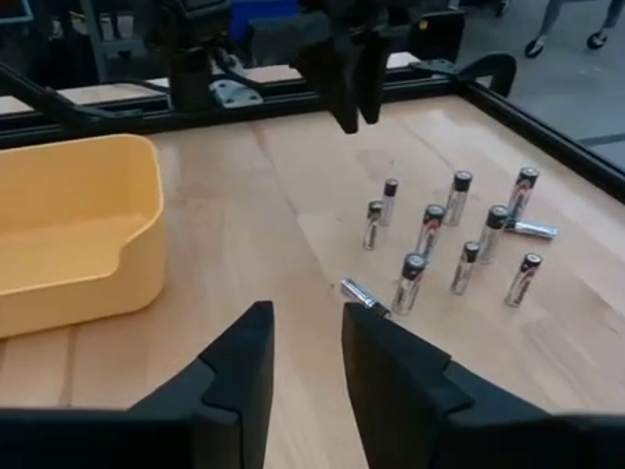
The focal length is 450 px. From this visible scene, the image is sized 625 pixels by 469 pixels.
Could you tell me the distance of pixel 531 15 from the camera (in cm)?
381.4

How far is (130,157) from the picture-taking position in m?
0.368

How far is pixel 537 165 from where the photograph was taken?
498mm

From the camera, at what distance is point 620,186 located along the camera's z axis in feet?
1.464

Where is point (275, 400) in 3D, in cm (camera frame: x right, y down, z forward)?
(-2.3, 10.0, 26.9)

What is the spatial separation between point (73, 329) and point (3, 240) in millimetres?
136

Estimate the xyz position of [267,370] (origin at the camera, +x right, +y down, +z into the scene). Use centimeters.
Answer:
(-0.8, 2.5, 8.1)

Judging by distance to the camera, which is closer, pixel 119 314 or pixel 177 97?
pixel 119 314

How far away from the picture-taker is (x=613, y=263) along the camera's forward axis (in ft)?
1.248

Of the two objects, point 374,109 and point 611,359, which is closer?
point 611,359

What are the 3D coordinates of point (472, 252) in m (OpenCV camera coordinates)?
(0.109, 0.012, 0.322)

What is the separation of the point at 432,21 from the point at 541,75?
1145 mm

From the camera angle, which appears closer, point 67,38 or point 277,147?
point 277,147

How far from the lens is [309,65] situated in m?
0.365

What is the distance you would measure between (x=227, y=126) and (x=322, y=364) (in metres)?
0.357

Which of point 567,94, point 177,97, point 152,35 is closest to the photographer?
point 152,35

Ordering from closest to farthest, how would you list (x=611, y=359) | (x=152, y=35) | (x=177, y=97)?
(x=611, y=359) → (x=152, y=35) → (x=177, y=97)

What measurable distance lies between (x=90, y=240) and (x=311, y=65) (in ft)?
0.780

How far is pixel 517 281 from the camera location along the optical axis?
32.5cm

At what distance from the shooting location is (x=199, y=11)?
46.4 centimetres

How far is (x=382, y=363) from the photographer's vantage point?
7.9cm

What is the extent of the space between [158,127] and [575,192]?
0.454 m

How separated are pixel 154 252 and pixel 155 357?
0.069 meters
